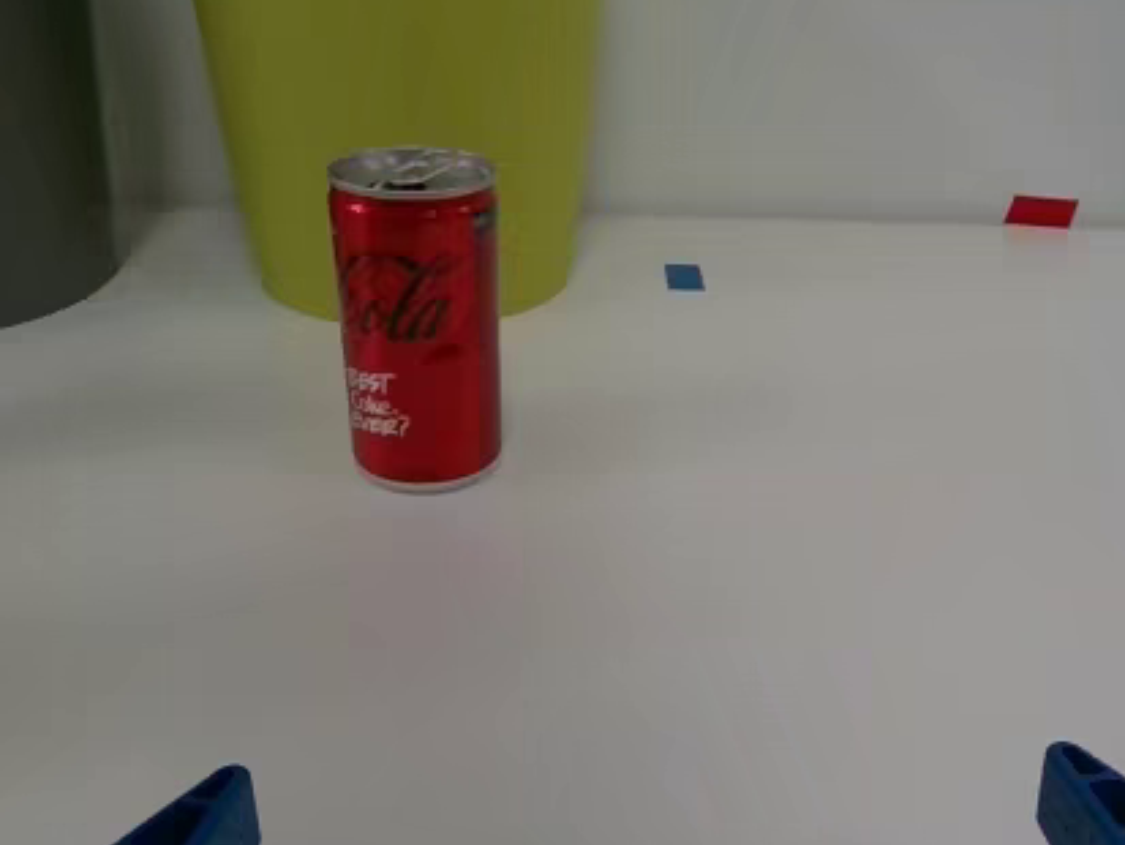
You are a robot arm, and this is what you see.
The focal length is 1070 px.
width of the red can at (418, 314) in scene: 5.0cm
